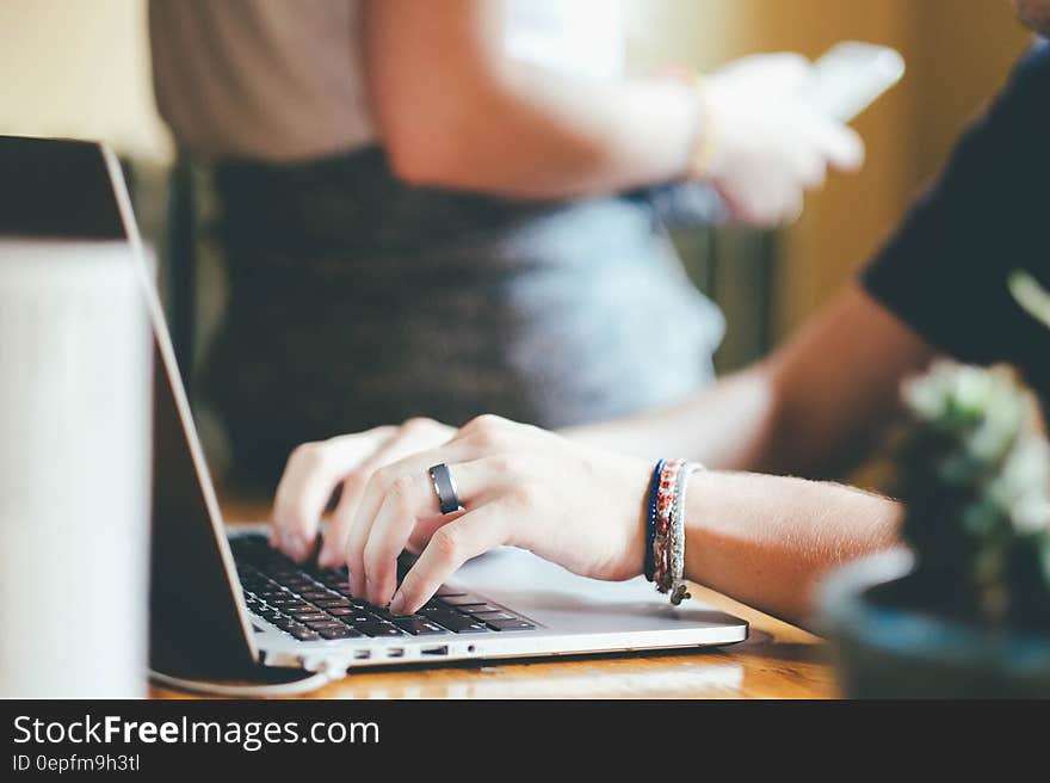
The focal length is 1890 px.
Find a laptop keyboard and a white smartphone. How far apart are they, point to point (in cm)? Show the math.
Laptop keyboard: at (344, 612), depth ≈ 81.9 cm
White smartphone: at (852, 78), depth ≈ 150.2 cm
Gap in the image plane ≈ 48.3 cm
Depth gap = 150.2 - 81.9 = 68.3 cm
Straight-line distance = √(gap in the image plane² + depth gap²) = √(48.3² + 68.3²) = 83.7 cm
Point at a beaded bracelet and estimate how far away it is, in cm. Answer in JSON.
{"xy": [668, 528], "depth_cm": 87.1}
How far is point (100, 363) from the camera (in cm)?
60.5
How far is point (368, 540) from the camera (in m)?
0.827
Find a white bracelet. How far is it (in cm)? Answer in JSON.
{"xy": [679, 534], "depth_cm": 86.9}
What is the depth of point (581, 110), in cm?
125.6
